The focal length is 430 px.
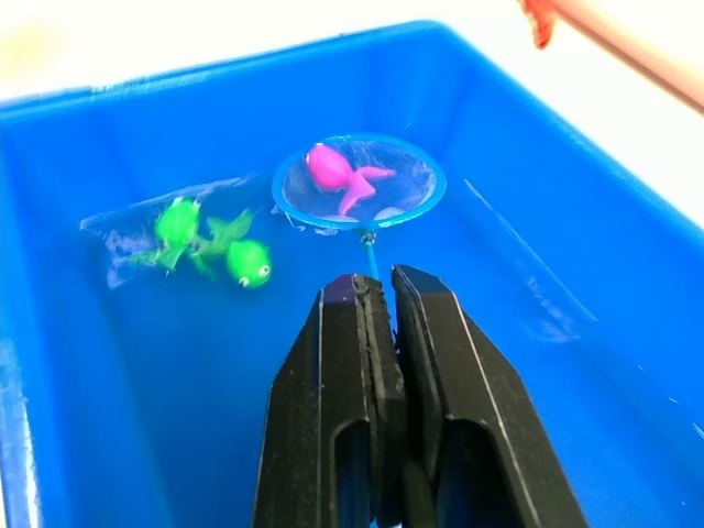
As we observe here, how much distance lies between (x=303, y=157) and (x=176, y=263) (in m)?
0.073

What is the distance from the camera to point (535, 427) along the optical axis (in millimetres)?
58

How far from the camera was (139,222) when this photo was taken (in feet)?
0.651

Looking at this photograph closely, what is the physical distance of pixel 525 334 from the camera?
0.192 m

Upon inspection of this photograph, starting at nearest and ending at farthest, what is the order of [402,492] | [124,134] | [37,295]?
1. [402,492]
2. [37,295]
3. [124,134]

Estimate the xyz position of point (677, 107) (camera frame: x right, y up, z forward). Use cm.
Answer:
(27.2, 13.1, 35.9)

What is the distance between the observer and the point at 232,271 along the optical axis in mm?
189

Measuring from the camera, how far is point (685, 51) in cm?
36.2

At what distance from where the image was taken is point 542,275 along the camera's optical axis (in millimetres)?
208

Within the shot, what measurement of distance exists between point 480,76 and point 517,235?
0.080m

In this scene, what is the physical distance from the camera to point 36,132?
0.535 ft

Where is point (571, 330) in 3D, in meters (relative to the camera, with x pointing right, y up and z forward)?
(0.099, -0.031, 0.195)

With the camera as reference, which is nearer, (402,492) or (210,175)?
(402,492)

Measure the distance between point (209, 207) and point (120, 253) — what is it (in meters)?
0.045

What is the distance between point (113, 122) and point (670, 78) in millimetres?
430

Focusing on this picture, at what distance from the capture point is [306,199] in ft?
0.610

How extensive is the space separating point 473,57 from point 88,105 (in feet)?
0.549

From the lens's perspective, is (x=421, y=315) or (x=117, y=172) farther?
(x=117, y=172)

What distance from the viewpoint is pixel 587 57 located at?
39.9cm

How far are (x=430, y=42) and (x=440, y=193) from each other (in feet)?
0.258

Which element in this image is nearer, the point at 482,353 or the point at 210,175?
the point at 482,353

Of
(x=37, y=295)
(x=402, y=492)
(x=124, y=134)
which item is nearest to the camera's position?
(x=402, y=492)

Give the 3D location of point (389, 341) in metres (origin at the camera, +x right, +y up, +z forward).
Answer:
(0.006, -0.013, 0.070)
